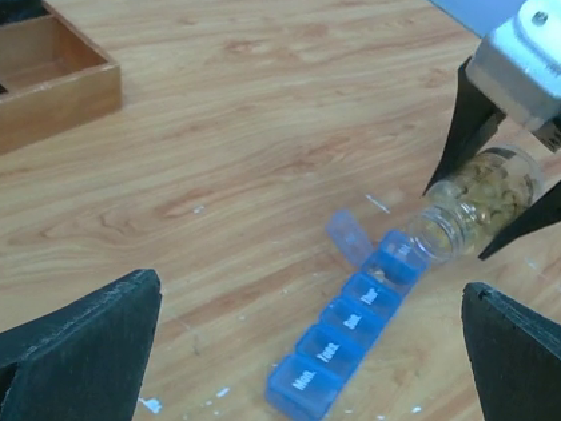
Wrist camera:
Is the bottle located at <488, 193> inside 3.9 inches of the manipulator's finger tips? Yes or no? No.
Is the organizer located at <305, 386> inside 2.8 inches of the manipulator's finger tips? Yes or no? No.
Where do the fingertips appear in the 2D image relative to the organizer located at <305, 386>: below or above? Above.
